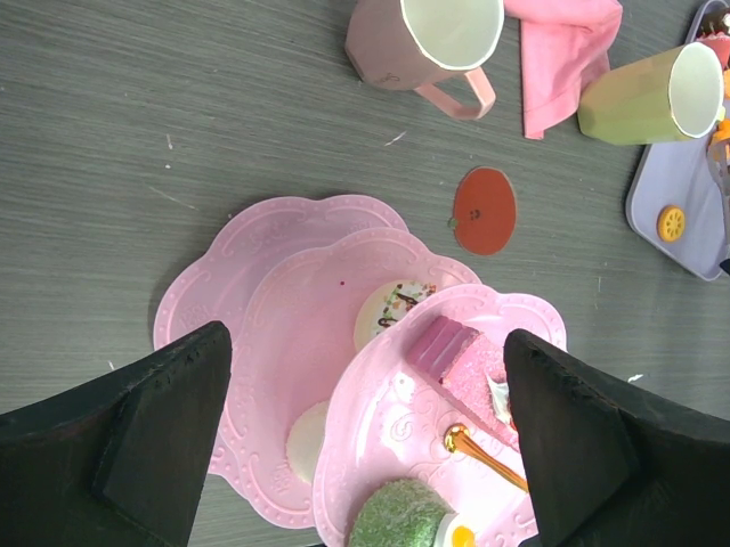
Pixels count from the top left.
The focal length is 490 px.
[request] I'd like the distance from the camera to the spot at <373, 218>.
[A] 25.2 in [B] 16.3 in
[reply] B
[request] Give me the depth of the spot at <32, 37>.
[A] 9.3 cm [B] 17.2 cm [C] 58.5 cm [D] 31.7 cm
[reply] D
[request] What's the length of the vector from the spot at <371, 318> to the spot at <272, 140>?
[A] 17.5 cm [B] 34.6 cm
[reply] A
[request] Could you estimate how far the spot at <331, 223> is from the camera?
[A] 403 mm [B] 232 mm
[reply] A
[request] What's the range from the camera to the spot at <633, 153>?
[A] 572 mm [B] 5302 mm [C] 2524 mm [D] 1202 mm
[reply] A
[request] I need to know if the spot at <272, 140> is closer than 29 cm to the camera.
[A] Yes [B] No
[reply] B
